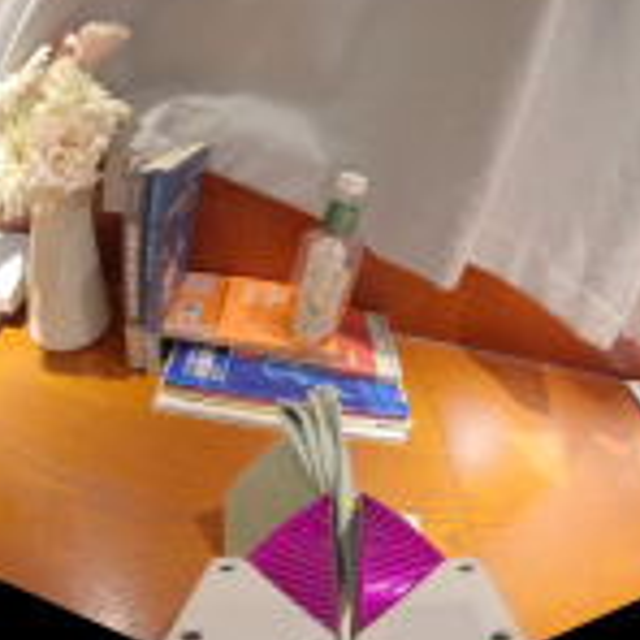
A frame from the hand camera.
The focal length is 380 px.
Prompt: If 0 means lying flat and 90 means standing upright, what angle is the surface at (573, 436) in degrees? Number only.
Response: 0

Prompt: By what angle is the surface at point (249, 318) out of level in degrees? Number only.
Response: 1

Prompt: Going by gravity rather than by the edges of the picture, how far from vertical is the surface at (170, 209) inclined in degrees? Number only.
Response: 2

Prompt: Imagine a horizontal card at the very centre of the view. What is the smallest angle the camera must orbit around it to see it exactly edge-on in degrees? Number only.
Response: 33

